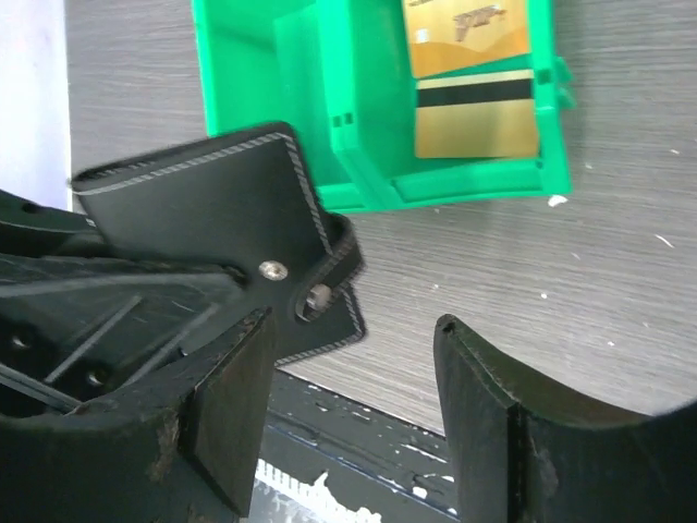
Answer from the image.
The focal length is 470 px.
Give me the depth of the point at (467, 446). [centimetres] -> 10 centimetres
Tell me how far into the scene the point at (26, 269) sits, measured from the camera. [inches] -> 6 inches
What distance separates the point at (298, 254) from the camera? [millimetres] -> 173 millimetres
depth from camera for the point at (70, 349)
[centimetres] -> 18 centimetres
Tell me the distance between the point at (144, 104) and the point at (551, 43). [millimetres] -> 437 millimetres
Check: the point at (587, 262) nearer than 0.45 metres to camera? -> yes
